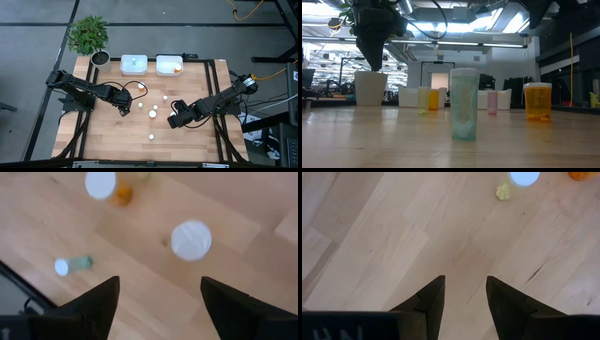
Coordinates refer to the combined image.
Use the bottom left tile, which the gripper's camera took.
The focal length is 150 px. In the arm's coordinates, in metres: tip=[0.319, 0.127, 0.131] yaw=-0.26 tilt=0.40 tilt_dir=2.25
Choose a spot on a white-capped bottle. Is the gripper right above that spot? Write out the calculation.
White-capped bottle: at (191, 241)
Spot straight below the gripper: (182, 256)
Offset right in the image ~ 0.016 m
Offset up in the image ~ 0.027 m
Image right, in the arm's axes = (cos(yaw), sin(yaw)) = (cos(-0.26), sin(-0.26)) = (0.966, -0.257)
Image up, in the arm's axes = (-sin(yaw), cos(yaw)) = (0.257, 0.966)
Move = offset right * image right + offset up * image up = 0.016 * (0.966, -0.257) + 0.027 * (0.257, 0.966) = (0.022, 0.022) m
New position = tip + move = (0.319, 0.127) + (0.022, 0.022) = (0.341, 0.149) m
Length of the move = sqrt(0.022**2 + 0.022**2) = 0.031 m
Lined up (within 0.02 m)? 0.031 >= 0.02, so no
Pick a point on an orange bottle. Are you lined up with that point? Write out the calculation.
Orange bottle: at (109, 186)
Spot straight below the gripper: (182, 256)
Offset right in the image ~ -0.086 m
Offset up in the image ~ 0.093 m
Image right, in the arm's axes = (cos(yaw), sin(yaw)) = (cos(-0.26), sin(-0.26)) = (0.966, -0.257)
Image up, in the arm's axes = (-sin(yaw), cos(yaw)) = (0.257, 0.966)
Move = offset right * image right + offset up * image up = -0.086 * (0.966, -0.257) + 0.093 * (0.257, 0.966) = (-0.059, 0.112) m
New position = tip + move = (0.319, 0.127) + (-0.059, 0.112) = (0.260, 0.239) m
Length of the move = sqrt((-0.059)**2 + 0.112**2) = 0.127 m
Lined up (within 0.02 m)? 0.127 >= 0.02, so no
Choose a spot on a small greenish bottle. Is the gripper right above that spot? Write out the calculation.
Small greenish bottle: at (73, 264)
Spot straight below the gripper: (182, 256)
Offset right in the image ~ -0.165 m
Offset up in the image ~ -0.013 m
Image right, in the arm's axes = (cos(yaw), sin(yaw)) = (cos(-0.26), sin(-0.26)) = (0.966, -0.257)
Image up, in the arm's axes = (-sin(yaw), cos(yaw)) = (0.257, 0.966)
Move = offset right * image right + offset up * image up = -0.165 * (0.966, -0.257) + (-0.013) * (0.257, 0.966) = (-0.163, 0.030) m
New position = tip + move = (0.319, 0.127) + (-0.163, 0.030) = (0.156, 0.157) m
Length of the move = sqrt((-0.163)**2 + 0.030**2) = 0.166 m
Lined up (within 0.02 m)? 0.166 >= 0.02, so no
